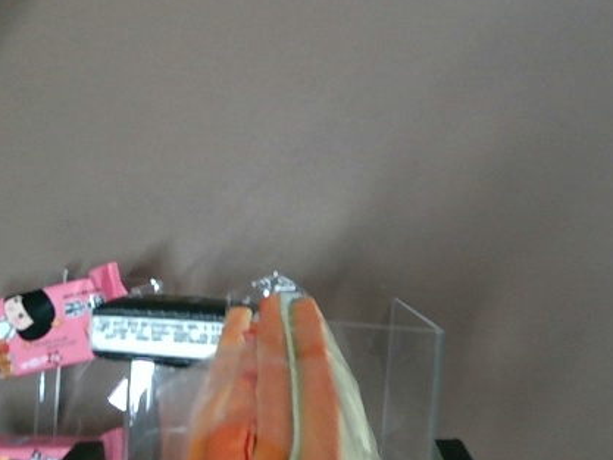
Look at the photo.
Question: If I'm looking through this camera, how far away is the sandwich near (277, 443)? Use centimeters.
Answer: Roughly 15.8 cm.

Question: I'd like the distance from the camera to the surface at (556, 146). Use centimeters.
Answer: Roughly 39.0 cm.

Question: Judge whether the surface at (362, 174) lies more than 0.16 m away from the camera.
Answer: Yes.

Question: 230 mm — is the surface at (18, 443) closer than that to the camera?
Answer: No.

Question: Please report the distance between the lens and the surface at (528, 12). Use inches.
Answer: Roughly 15.5 in.

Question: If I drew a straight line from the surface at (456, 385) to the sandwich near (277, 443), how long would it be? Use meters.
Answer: Roughly 0.261 m.

